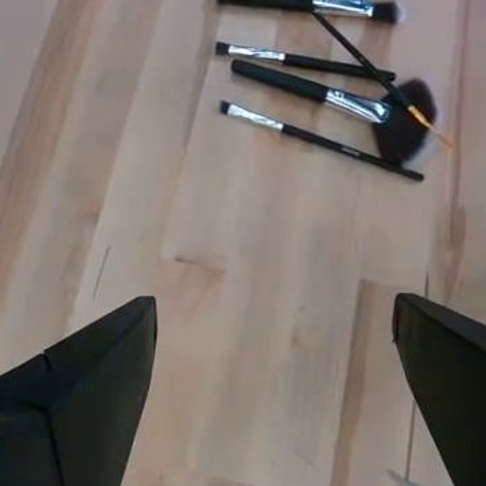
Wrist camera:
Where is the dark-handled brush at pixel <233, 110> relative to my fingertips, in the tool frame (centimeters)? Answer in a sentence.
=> The hand-frame displacement from the fingertips to the dark-handled brush at pixel <233, 110> is 2cm left, 3cm up and 23cm forward.
